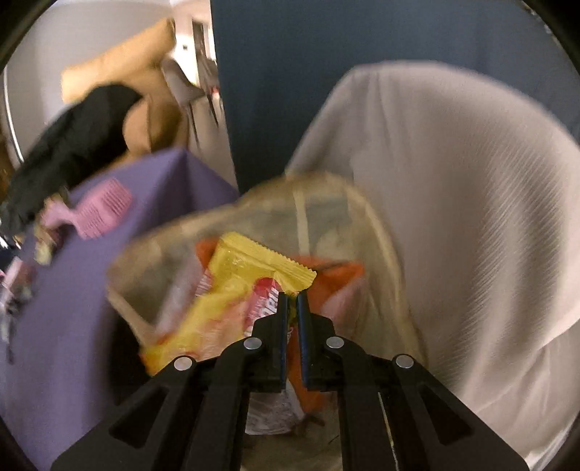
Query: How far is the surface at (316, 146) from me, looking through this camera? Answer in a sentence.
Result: The surface at (316, 146) has a depth from the camera of 10.7 inches.
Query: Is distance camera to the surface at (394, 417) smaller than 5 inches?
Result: yes
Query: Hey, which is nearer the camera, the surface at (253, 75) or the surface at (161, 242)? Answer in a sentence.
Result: Looking at the surface at (253, 75) and the surface at (161, 242), what sits nearer the lens is the surface at (161, 242).
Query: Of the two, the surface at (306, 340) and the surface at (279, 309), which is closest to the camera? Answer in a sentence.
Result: Comparing the surface at (306, 340) and the surface at (279, 309), the smaller distance from the camera belongs to the surface at (306, 340).
